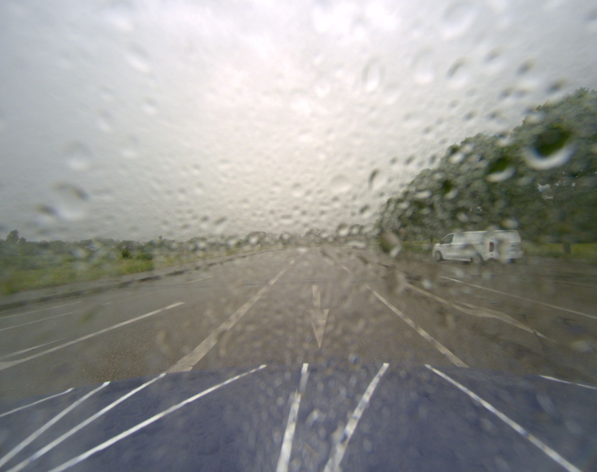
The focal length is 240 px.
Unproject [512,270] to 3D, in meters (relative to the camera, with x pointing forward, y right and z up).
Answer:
(10.77, 10.02, -1.62)

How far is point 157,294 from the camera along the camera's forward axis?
352 inches

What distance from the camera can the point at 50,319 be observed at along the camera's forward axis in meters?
6.33

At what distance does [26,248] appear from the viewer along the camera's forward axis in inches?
1289

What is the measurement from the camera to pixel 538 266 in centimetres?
1261

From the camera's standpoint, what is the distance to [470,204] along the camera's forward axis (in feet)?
73.2

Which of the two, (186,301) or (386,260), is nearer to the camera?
(186,301)

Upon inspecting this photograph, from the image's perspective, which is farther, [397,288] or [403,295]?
[397,288]

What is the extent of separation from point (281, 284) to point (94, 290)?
307 inches

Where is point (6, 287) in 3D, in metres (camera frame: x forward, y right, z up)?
(9.94, -11.78, -2.10)

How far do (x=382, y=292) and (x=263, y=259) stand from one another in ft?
59.2

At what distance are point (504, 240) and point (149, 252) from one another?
232ft

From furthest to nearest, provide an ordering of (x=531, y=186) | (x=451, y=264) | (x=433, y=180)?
(x=433, y=180)
(x=531, y=186)
(x=451, y=264)

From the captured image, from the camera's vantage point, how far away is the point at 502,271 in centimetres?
1109

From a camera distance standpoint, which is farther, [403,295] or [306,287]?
[306,287]

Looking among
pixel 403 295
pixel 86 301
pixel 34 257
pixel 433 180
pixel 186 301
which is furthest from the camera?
pixel 34 257

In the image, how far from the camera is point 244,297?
7.57 meters

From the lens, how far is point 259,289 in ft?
28.4

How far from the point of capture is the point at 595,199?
53.1 ft

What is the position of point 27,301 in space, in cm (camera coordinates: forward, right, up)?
(828, -916, -223)

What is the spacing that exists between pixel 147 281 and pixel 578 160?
81.3 feet

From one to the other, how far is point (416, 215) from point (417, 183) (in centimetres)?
485

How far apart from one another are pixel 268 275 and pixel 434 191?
22.0 metres
